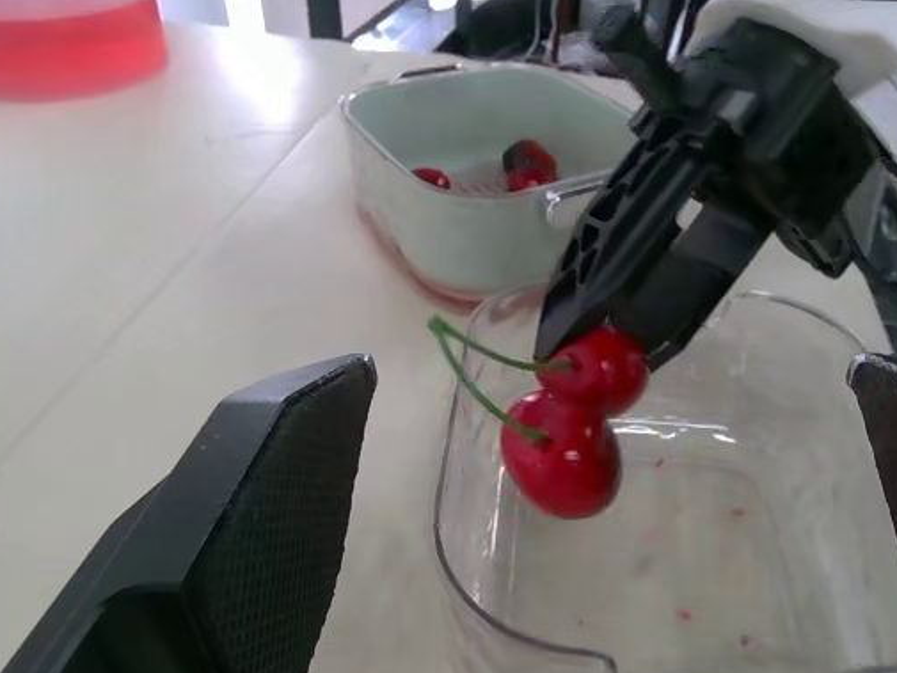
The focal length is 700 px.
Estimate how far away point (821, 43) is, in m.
0.15
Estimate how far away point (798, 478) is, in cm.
29.8
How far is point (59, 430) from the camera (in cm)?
28.6
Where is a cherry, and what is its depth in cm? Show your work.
Position in the image: (562, 466)
Edge pixels: (502, 434), (619, 481)
Apparent size = √((619 − 502)² + (481 − 434)²) = 126 px
True size ≈ 3.6 cm
Depth = focal length × true size ÷ apparent size = 700 × 3.6 ÷ 126 = 20.0 cm
